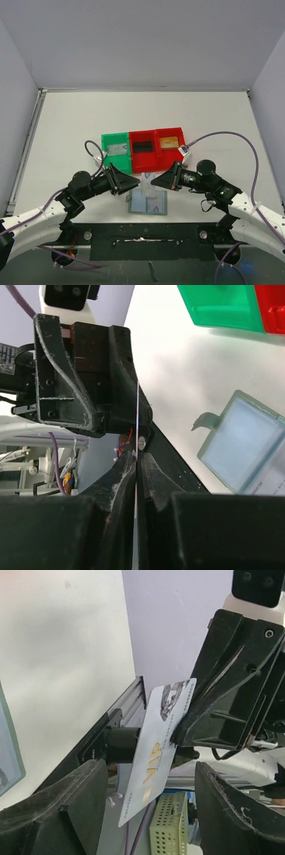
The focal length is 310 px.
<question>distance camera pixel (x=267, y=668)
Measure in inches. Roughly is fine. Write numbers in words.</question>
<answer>nine inches</answer>
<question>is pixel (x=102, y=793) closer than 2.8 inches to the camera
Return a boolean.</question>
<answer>false</answer>
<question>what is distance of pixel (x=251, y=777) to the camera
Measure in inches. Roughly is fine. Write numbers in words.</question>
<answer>twenty inches</answer>
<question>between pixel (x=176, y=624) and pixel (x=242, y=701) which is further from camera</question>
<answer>pixel (x=176, y=624)</answer>
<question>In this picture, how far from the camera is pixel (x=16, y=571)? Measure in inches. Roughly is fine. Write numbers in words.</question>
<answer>thirteen inches</answer>
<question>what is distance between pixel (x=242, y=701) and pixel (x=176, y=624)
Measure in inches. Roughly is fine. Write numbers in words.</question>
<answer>twenty-one inches</answer>
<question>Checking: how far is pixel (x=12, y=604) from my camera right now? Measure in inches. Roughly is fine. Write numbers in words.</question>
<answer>twelve inches</answer>
